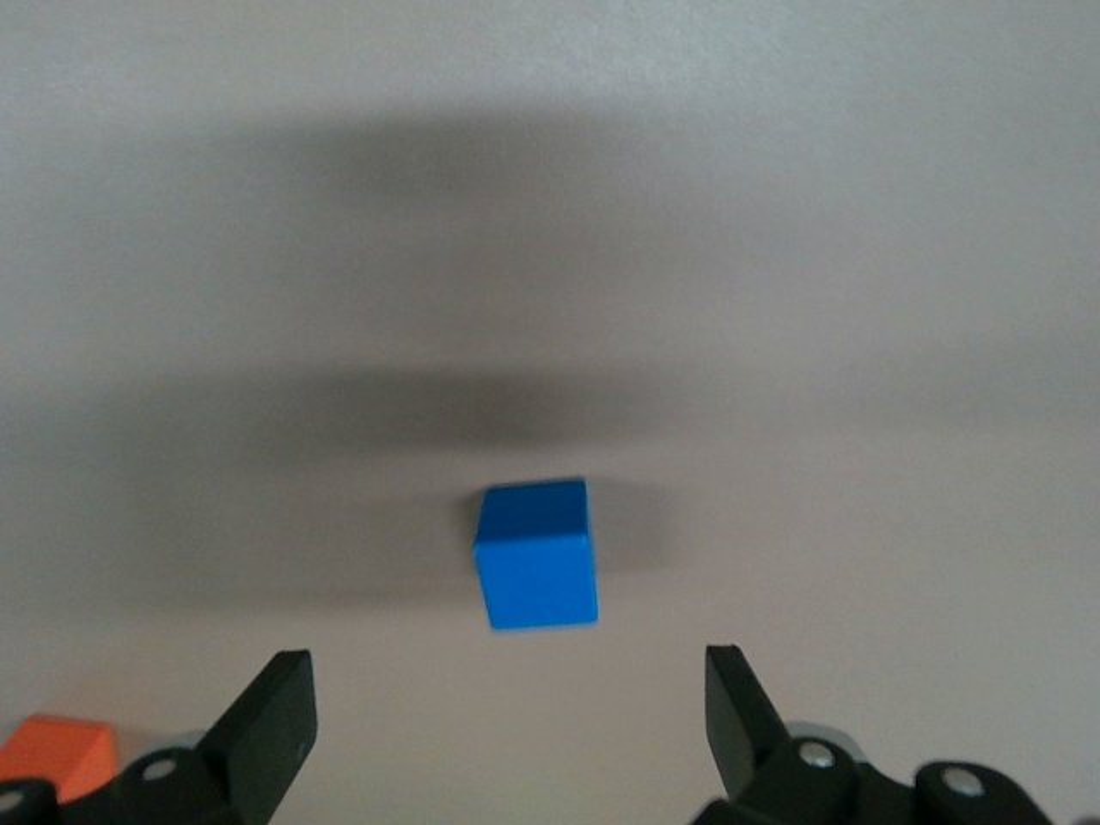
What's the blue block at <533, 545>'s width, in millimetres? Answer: 51 mm
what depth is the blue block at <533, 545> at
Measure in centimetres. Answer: 28.4 cm
